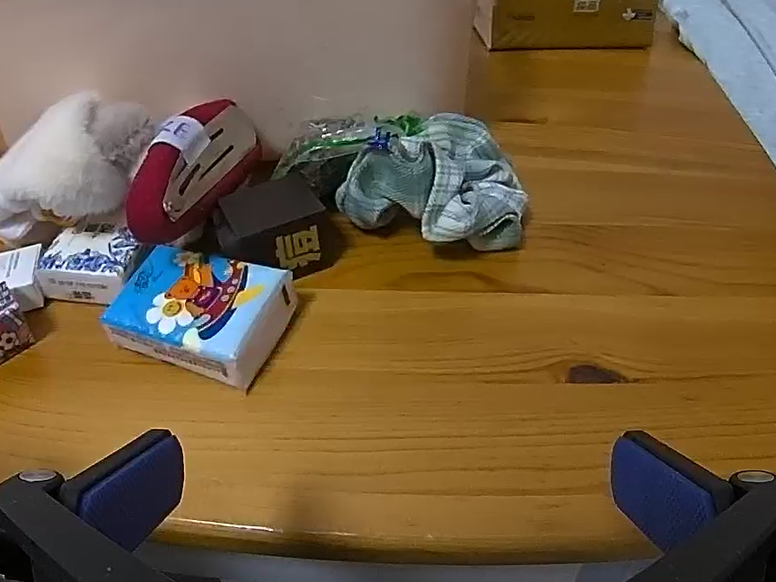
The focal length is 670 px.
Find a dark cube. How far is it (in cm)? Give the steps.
Location: (275, 223)
Edges: (219, 246), (329, 216)
Apparent span = √((329 − 219)² + (246 − 216)²) = 114 px
Physical span ≈ 4.8 cm
Distance = focal length × physical span ÷ apparent span = 670 × 4.8 ÷ 114 = 28.2 cm
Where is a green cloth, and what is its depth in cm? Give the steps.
Location: (449, 174)
Edges: (353, 161), (525, 192)
Apparent span = √((525 − 353)² + (192 − 161)²) = 175 px
Physical span ≈ 8.0 cm
Distance = focal length × physical span ÷ apparent span = 670 × 8.0 ÷ 175 = 30.6 cm
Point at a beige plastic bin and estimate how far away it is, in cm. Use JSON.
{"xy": [295, 4], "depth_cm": 28.2}
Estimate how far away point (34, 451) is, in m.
0.224
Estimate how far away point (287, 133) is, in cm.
33.7
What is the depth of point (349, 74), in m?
0.312
